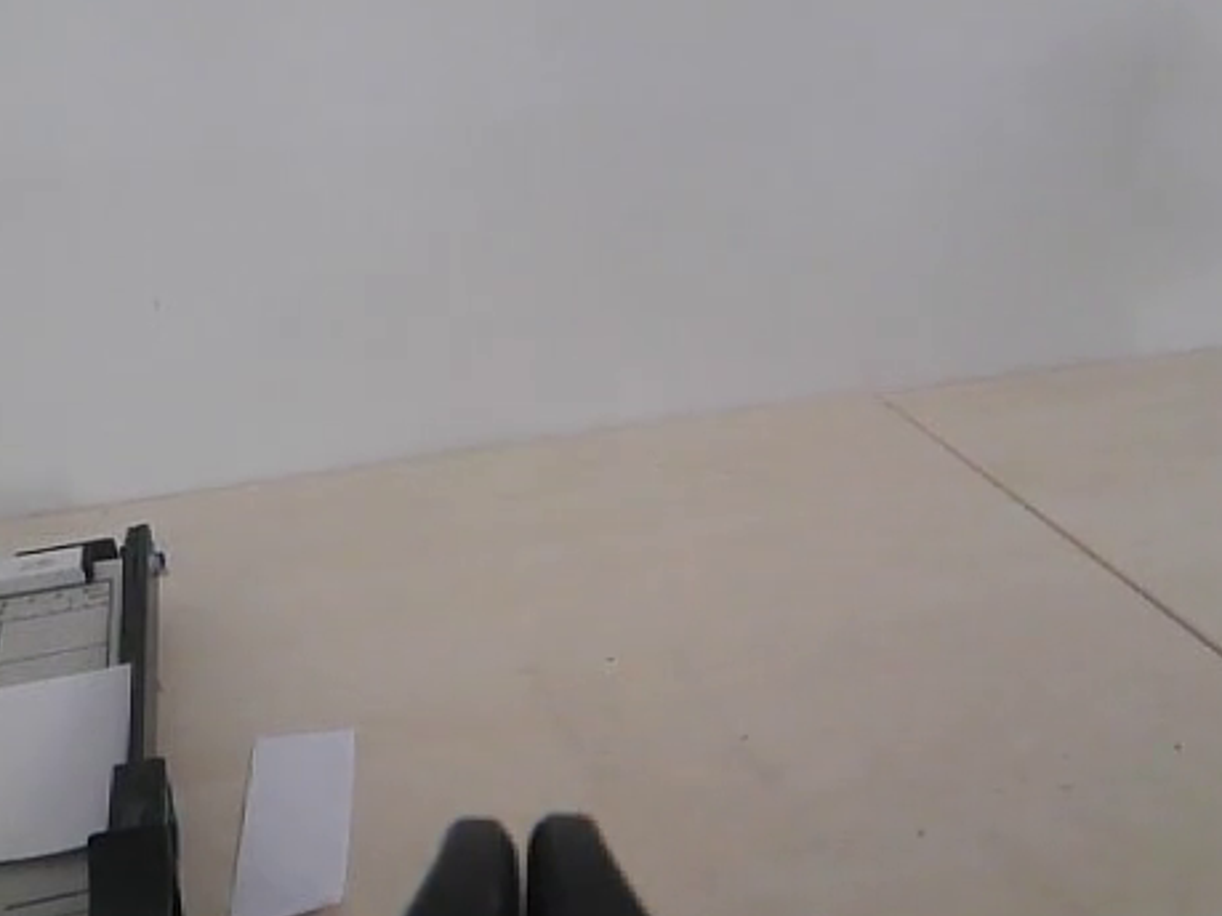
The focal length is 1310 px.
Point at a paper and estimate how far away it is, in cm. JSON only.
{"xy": [296, 834], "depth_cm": 44.1}
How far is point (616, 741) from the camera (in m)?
0.47
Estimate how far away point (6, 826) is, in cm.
39.3
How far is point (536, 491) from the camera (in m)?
0.66
